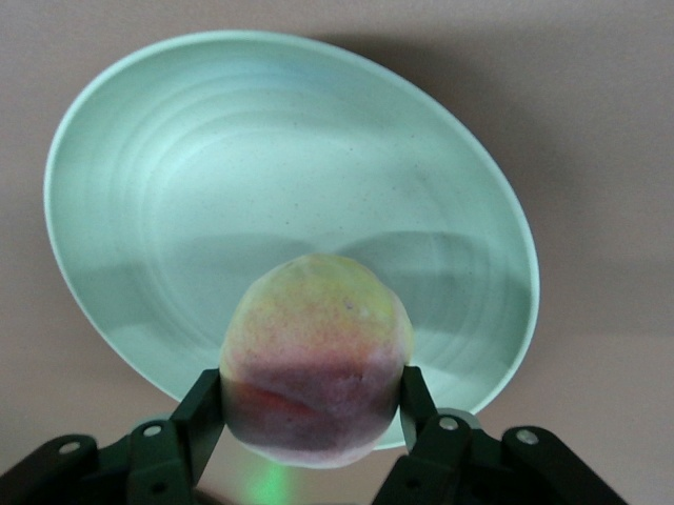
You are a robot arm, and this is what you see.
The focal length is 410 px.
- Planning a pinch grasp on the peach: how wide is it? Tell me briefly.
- Looks like 62 mm.
